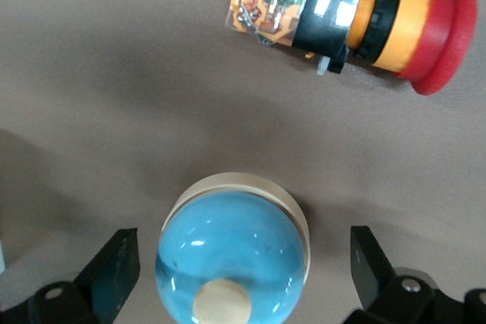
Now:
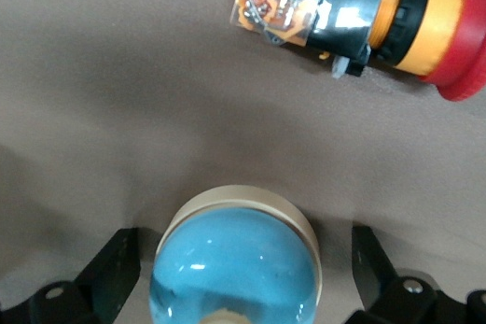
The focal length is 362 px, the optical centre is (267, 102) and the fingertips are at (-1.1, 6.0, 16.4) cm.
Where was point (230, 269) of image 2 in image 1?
[227, 246]
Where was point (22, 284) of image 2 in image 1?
[41, 263]
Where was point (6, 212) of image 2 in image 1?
[25, 198]
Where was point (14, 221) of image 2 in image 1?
[32, 206]
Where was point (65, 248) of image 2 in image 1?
[79, 231]
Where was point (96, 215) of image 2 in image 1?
[107, 200]
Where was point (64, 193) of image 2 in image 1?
[78, 181]
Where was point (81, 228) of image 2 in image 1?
[93, 212]
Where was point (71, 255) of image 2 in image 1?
[84, 237]
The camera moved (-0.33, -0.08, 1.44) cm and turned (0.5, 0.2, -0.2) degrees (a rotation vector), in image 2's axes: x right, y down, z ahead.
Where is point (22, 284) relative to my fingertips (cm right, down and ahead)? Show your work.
Same point in image 1: (41, 263)
Lens distortion: small
Without the rotation = (41, 263) rotated by (-0.5, -0.2, 0.2) degrees = (38, 266)
Parallax in y = 266 - 284 = -18 px
Pixels from centre = 266 - 102 = 164 px
Depth = (focal length * move down - pixels from centre * move ahead) / parallax = (362 * (-0.08) - 164 * 1.44) / (-18) = (-28.96 - 236.16) / (-18) = -265.12 / (-18) = 14.7 cm
Right of the camera: about -10.1 cm
Down from the camera: about 7.5 cm
From the fingertips = (right, down, depth) - fingertips = (-10.1, 7.5, 14.7) - (-1.1, 6.0, 16.4) = (-9.0, 1.5, -1.7) cm
If I closed now, would that point be between the fingertips? no
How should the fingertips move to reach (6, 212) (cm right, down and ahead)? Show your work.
Same point in image 1: (25, 198)
Lens distortion: small
Without the rotation = (25, 198) rotated by (-0.5, -0.2, 0.2) degrees = (22, 201)
Parallax in x = 22 - 6 = 16 px
Pixels from centre = 22 - 267 = -245 px
Depth = (focal length * move right - pixels from centre * move ahead) / parallax = (362 * (-0.33) - (-245) * 1.44) / 16 = (-119.46 - (-352.8)) / 16 = 233.34 / 16 = 14.6 cm
Right of the camera: about -10.7 cm
Down from the camera: about 4.5 cm
From the fingertips = (right, down, depth) - fingertips = (-10.7, 4.5, 14.6) - (-1.1, 6.0, 16.4) = (-9.6, -1.5, -1.8) cm
If I closed now, would that point be between the fingertips? no
